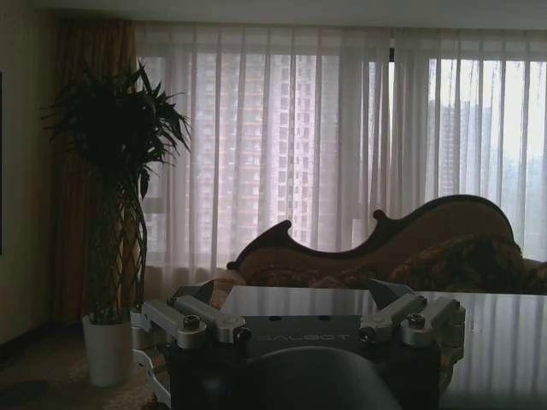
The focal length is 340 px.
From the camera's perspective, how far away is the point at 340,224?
100.99 inches

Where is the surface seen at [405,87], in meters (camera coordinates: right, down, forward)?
(1.011, -0.935, 2.574)

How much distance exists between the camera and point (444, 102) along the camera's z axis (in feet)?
8.440

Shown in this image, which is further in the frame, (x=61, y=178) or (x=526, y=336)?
(x=61, y=178)

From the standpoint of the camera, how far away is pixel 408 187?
2.575 m

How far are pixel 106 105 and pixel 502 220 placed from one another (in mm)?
2262

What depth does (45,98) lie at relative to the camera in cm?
230.5

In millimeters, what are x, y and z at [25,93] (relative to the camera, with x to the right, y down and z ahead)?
(-1589, -740, 2140)

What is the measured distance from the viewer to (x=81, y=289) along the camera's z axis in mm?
2407

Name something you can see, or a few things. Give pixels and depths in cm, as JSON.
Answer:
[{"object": "glossy tabletop", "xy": [504, 334], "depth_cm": 52.1}, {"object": "potted plant", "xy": [115, 214], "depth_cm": 188.4}]

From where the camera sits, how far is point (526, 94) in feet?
8.389

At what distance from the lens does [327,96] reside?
2.554 metres

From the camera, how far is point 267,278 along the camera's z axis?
1.728 m

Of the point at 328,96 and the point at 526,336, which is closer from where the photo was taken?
the point at 526,336

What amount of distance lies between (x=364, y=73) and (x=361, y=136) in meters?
0.483

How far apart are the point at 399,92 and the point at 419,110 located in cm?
20.5

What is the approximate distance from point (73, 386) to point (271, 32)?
8.630 ft
